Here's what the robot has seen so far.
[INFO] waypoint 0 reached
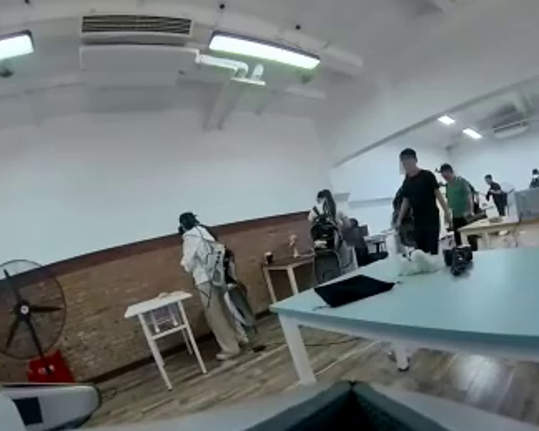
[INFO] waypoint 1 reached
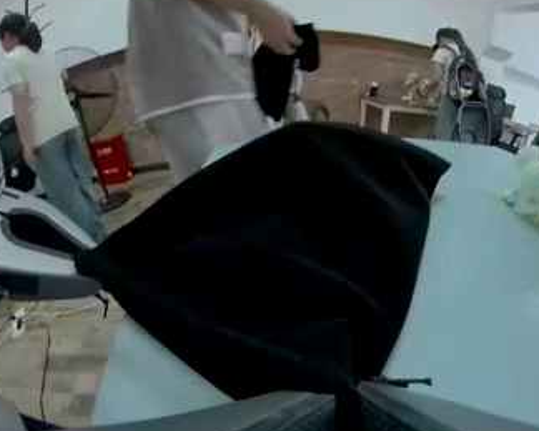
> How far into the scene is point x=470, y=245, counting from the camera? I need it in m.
0.18
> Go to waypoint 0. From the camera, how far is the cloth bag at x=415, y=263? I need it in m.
0.86
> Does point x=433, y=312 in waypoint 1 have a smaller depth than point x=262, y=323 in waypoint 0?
Yes
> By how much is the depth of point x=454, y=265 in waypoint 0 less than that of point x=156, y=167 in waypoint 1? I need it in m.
2.48
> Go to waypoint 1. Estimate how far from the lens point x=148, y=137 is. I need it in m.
3.04
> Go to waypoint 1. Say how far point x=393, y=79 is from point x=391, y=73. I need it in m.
0.06
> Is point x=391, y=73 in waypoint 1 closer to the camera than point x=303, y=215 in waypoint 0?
Yes
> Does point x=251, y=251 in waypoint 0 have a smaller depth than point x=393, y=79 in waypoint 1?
No
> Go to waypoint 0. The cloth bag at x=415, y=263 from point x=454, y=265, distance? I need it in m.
0.18
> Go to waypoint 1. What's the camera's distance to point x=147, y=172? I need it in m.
3.19
